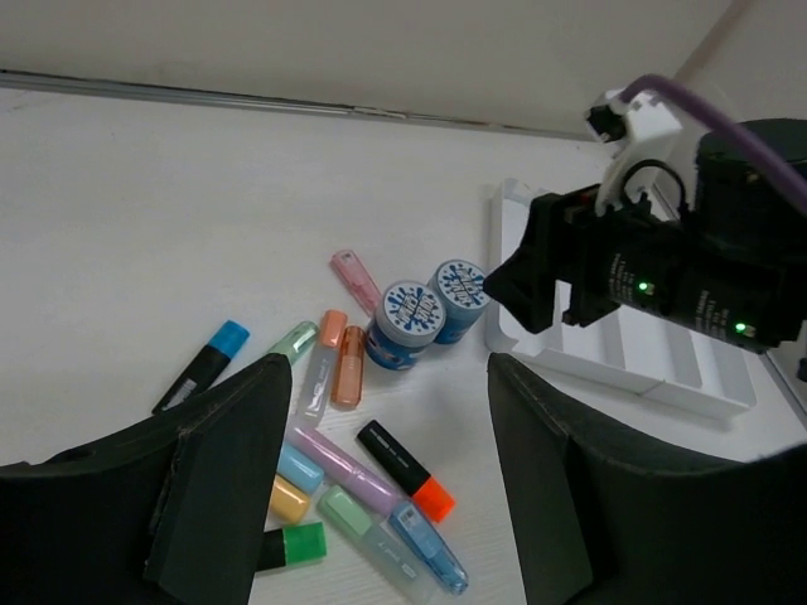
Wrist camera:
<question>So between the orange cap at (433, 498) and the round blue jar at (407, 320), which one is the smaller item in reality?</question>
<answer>orange cap</answer>
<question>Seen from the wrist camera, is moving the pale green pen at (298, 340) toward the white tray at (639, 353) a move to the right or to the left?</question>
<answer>right</answer>
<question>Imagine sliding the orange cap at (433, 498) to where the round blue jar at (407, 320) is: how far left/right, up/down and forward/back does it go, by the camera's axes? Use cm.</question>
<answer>left by 2.2 / up by 15.2 / forward by 2.4</answer>
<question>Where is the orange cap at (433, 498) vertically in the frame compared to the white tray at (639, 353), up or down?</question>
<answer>down</answer>
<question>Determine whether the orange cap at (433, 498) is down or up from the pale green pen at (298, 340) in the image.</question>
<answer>down</answer>
